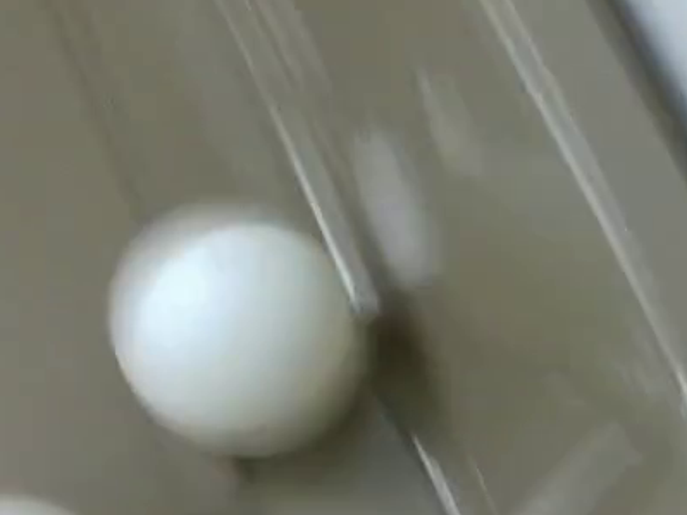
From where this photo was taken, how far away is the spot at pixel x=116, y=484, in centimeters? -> Roughly 28.4 cm.
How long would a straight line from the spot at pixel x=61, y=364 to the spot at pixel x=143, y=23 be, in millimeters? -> Roughly 76 mm.
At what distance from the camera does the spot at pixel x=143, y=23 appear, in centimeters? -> Roughly 33.2 cm.
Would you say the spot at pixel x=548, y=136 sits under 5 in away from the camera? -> No.
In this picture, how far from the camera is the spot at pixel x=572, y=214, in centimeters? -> Roughly 20.5 cm.
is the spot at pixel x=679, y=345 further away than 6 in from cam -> Yes.
